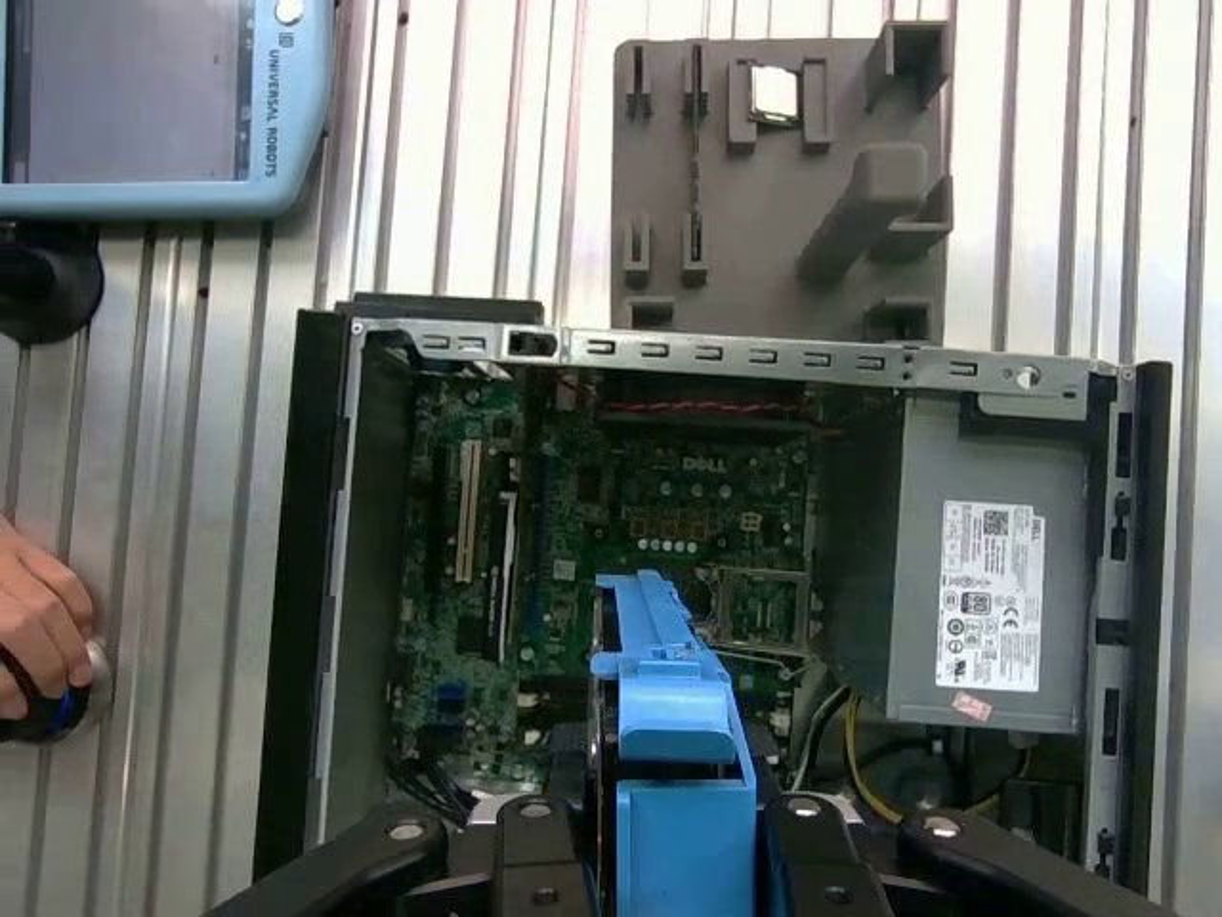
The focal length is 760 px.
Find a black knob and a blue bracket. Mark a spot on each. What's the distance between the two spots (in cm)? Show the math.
Black knob: at (48, 262), depth ≈ 49.2 cm
Blue bracket: at (684, 830), depth ≈ 11.7 cm
Difference across the image ≈ 42.4 cm
Depth difference = 49.2 - 11.7 = 37.5 cm
Total distance = √(difference across the image² + depth difference²) = √(42.4² + 37.5²) = 56.6 cm
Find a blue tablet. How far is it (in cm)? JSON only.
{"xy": [176, 109], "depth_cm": 47.4}
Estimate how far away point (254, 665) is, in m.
0.490
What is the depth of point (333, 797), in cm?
32.9
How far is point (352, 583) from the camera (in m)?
0.336
